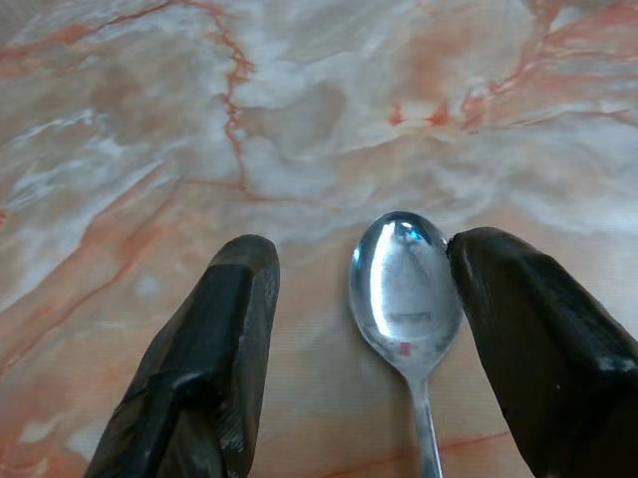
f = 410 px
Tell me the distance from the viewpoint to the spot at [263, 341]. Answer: about 7.4cm
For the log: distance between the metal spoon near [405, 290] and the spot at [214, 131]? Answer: about 16.2cm
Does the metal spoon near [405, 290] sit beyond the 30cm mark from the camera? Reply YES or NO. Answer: NO
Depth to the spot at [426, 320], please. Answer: about 13.4cm
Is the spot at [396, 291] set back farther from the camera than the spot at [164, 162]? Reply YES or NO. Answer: NO
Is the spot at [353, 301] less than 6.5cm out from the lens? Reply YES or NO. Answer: NO
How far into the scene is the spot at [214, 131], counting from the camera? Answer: about 24.4cm
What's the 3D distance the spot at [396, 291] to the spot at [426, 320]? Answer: about 1.4cm
